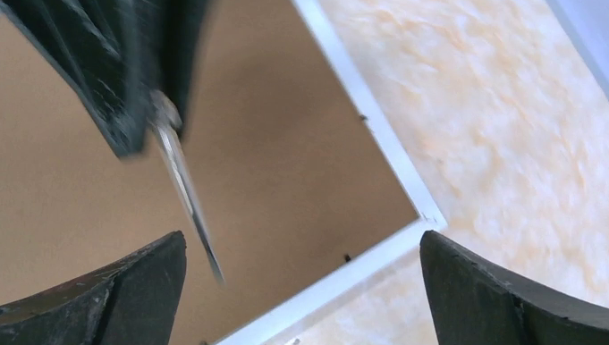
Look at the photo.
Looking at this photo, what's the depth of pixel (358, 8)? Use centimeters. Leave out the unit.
37.7
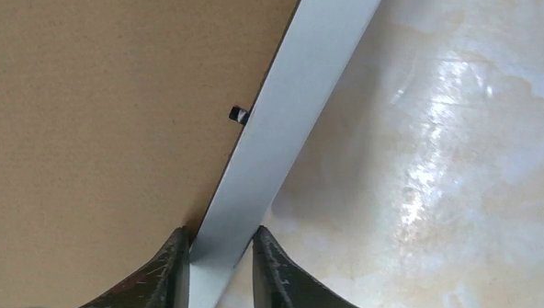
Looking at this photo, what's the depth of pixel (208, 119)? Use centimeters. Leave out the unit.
14.1
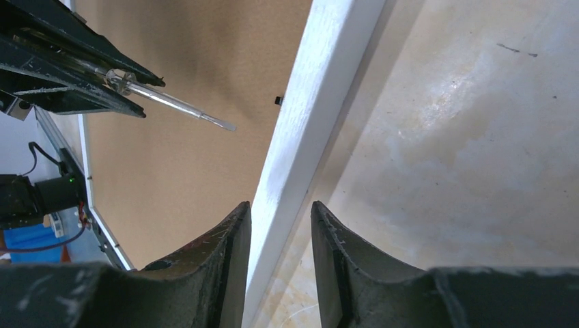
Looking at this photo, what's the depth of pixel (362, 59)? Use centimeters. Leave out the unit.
13.7
